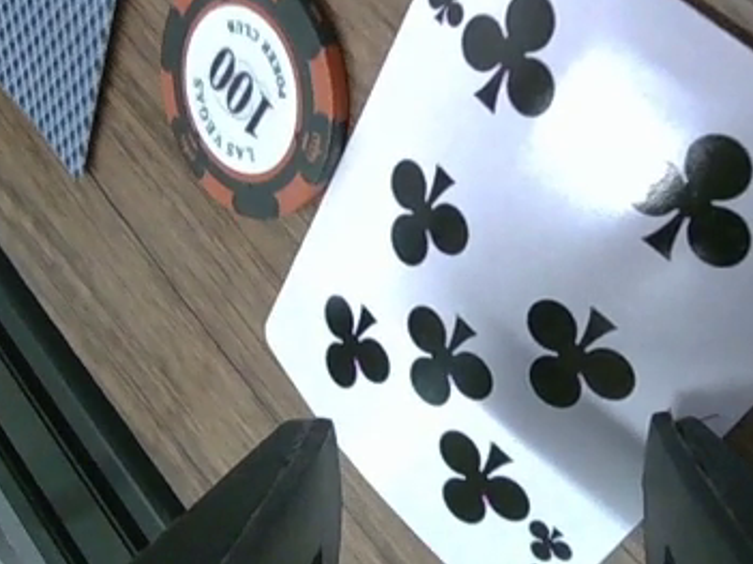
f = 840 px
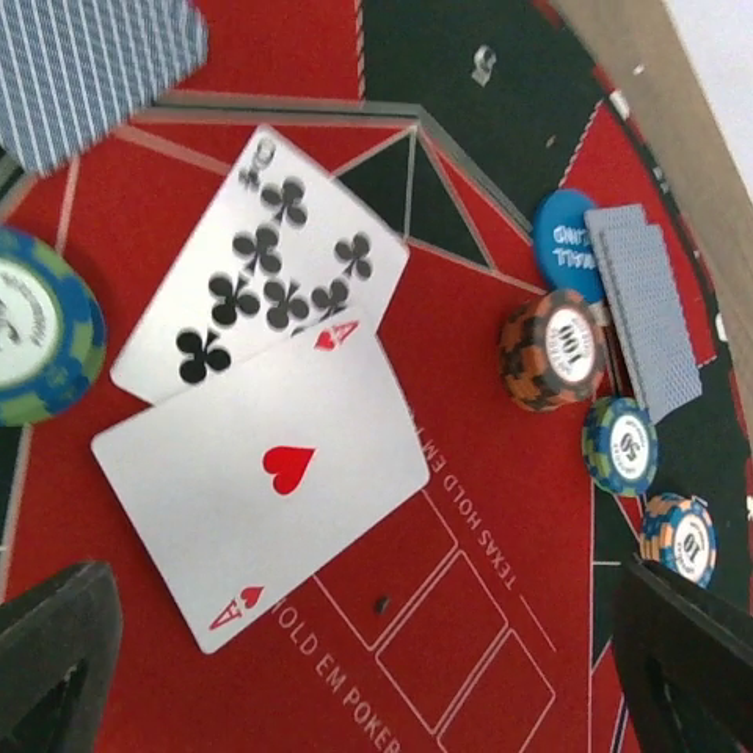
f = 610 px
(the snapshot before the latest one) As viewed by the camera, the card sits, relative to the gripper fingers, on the right.
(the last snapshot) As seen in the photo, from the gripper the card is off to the left.
